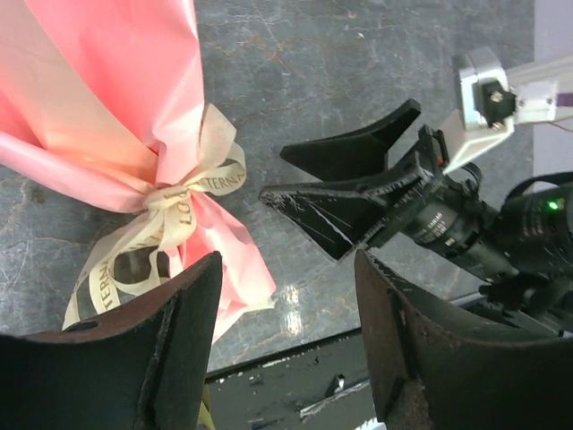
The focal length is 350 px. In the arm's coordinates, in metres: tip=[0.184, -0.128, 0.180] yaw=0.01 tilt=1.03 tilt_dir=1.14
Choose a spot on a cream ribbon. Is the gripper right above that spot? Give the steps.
Cream ribbon: at (167, 221)
Going straight down, the gripper lands at: (194, 244)
Gap right in the picture ≈ -0.022 m
Gap up in the picture ≈ 0.016 m
Picture right, in the arm's axes = (cos(yaw), sin(yaw)) = (cos(0.01), sin(0.01)) = (1.000, 0.010)
Picture up, in the arm's axes = (-sin(yaw), cos(yaw)) = (-0.010, 1.000)
Move = gap right × picture right + gap up × picture up = -0.022 × (1.000, 0.010) + 0.016 × (-0.010, 1.000) = (-0.022, 0.016) m
Goal = tip + move = (0.184, -0.128) + (-0.022, 0.016) = (0.162, -0.112) m
Length of the move = √((-0.022)² + 0.016²) = 0.027 m
Lined up (within 0.02 m)? 0.027 ≥ 0.02, so no
